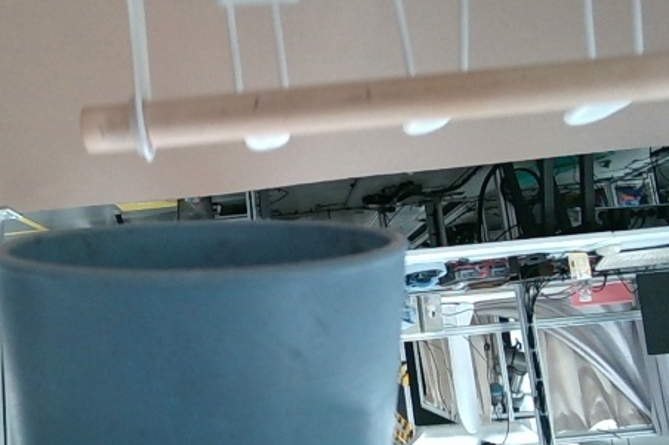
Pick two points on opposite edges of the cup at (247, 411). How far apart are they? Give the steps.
True size ≈ 6.3 cm
Endpoints: (18, 411), (392, 411)
Apparent size = 392 - 18 = 374 px
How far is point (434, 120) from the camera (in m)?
0.168
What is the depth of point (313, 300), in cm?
8.2
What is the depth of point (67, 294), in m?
0.080
